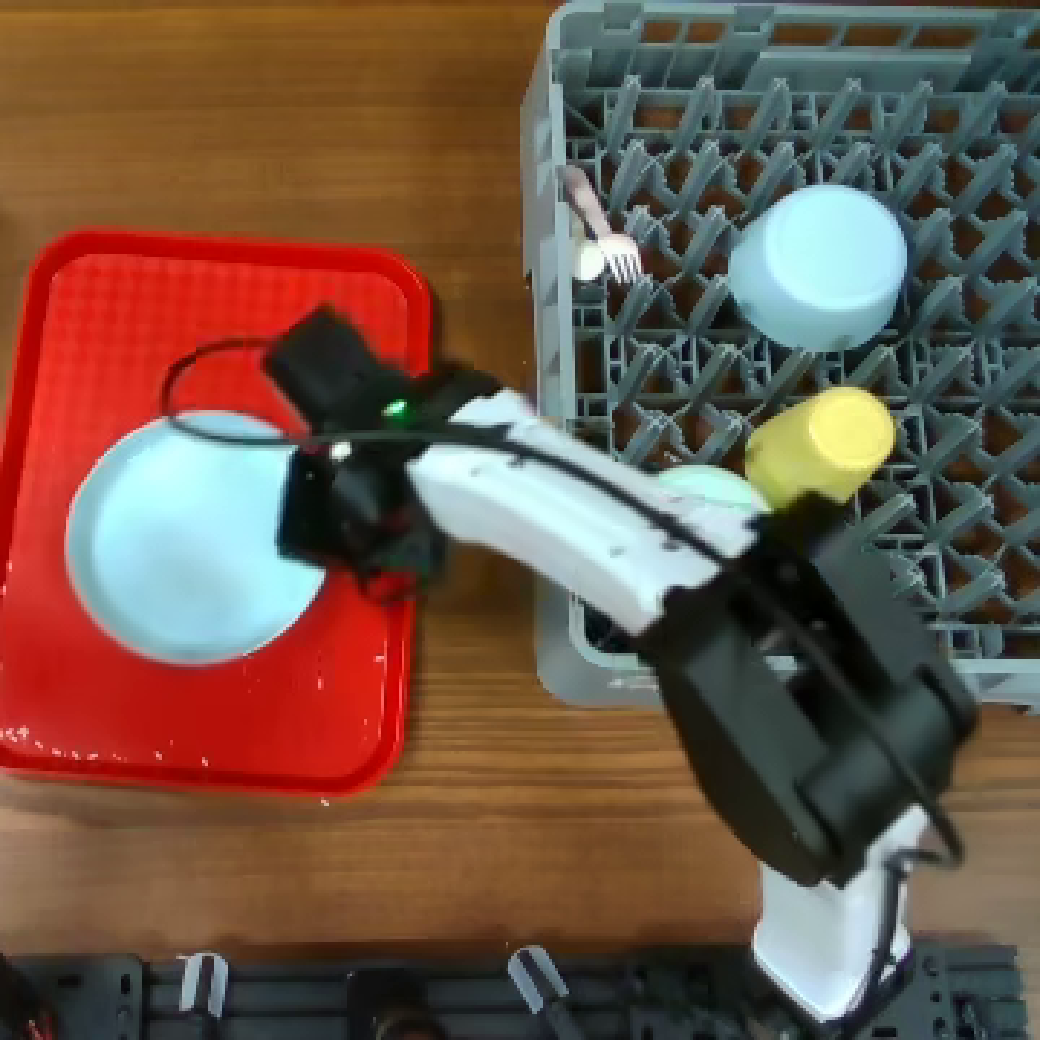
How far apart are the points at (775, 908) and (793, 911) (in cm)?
2.1
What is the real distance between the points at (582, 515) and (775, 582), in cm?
8.1
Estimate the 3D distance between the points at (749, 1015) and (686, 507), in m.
0.341
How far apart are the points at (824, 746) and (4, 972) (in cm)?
46.8
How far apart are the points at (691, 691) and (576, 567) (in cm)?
9.9
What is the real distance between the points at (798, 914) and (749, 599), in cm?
18.4
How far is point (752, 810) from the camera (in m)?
0.497
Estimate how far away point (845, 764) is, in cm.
48.6
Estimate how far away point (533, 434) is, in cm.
59.9
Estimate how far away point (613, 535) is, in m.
0.529
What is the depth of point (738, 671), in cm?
47.1
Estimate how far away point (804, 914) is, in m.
0.595
